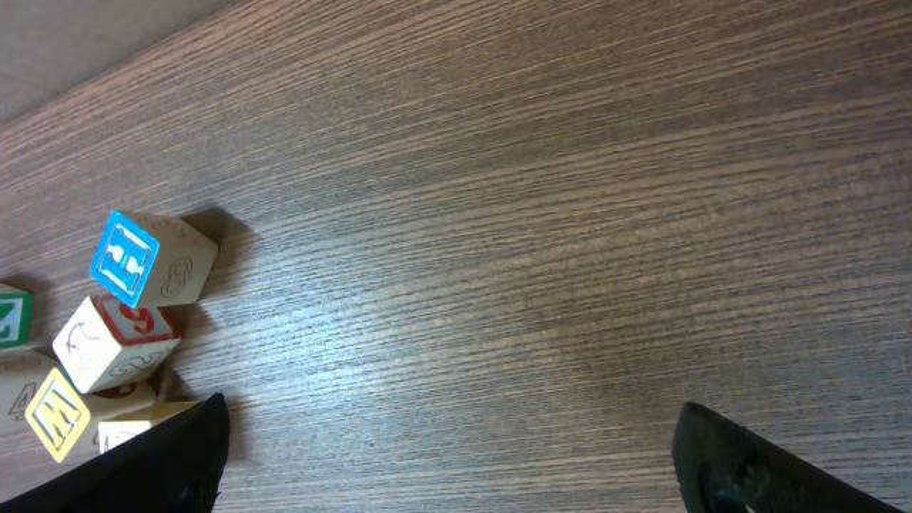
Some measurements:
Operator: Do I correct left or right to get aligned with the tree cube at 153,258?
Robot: left
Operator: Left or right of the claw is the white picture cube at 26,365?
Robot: left
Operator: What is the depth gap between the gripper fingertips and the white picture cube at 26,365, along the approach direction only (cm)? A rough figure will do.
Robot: approximately 11 centimeters
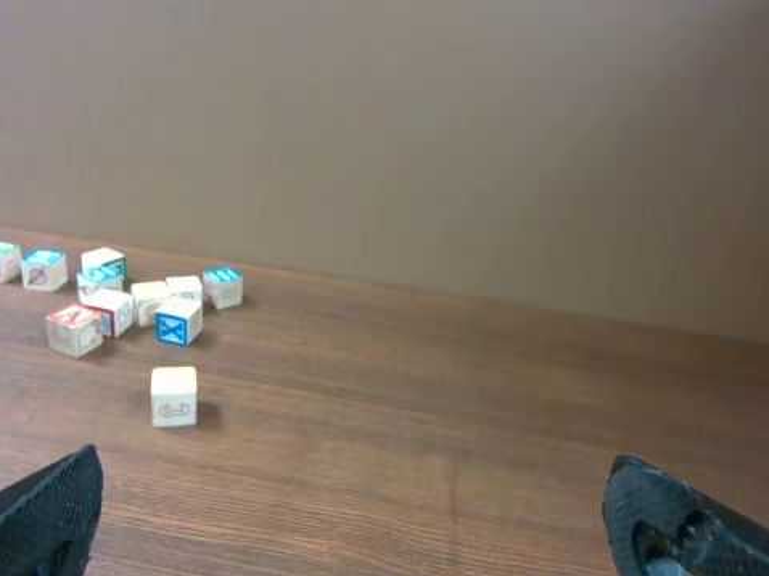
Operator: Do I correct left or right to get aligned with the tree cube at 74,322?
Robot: left
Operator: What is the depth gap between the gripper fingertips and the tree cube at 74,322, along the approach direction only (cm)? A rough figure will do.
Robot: approximately 30 centimeters
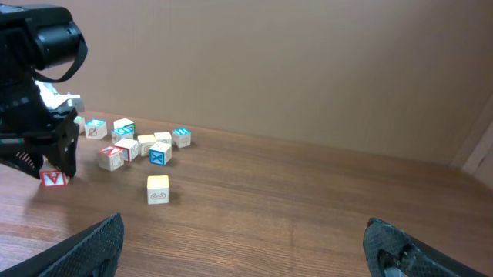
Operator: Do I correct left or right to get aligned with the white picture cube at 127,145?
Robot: left
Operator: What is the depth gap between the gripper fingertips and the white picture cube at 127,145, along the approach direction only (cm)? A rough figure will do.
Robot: approximately 33 centimeters
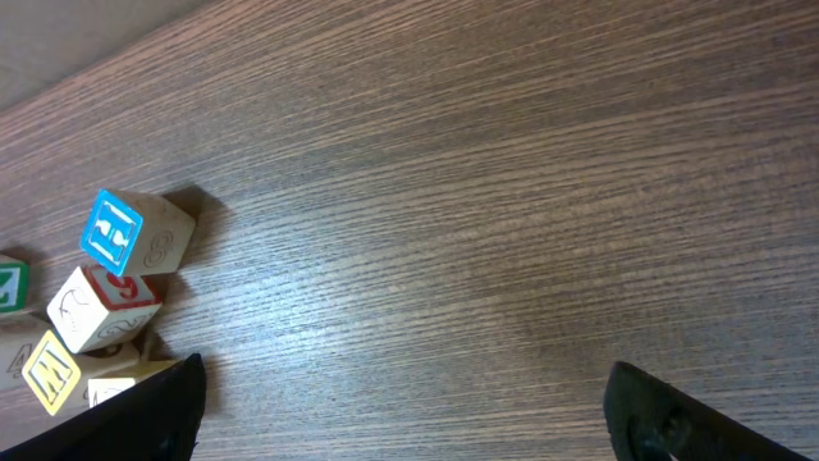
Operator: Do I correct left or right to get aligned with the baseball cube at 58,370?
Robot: left
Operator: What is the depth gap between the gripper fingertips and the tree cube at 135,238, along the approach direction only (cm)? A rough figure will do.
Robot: approximately 9 centimeters
